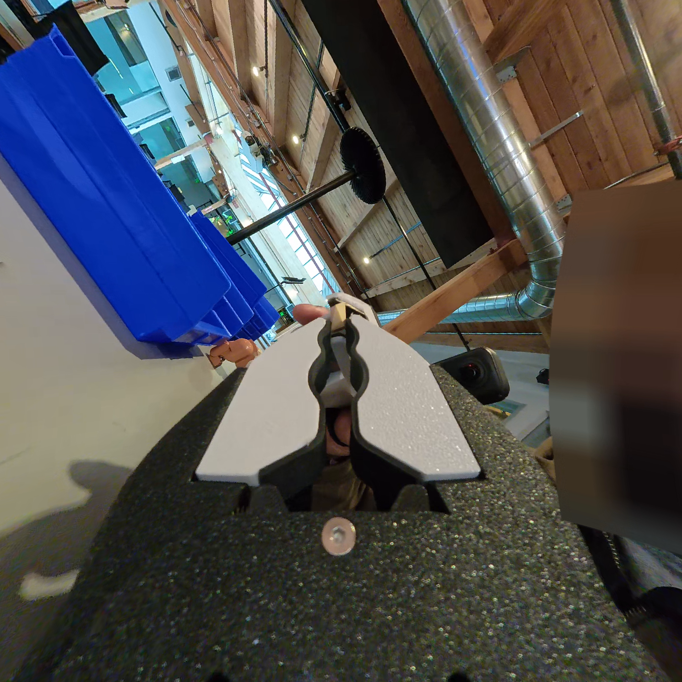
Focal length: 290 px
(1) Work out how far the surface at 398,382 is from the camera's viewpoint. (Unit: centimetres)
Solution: 8.9 centimetres
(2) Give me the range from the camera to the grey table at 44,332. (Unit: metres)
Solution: 0.169 metres
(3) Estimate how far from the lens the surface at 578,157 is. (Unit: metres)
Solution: 2.049 metres
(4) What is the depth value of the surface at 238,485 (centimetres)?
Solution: 6.2 centimetres
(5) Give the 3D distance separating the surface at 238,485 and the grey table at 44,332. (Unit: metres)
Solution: 0.190 metres
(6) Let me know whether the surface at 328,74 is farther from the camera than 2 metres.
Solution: yes
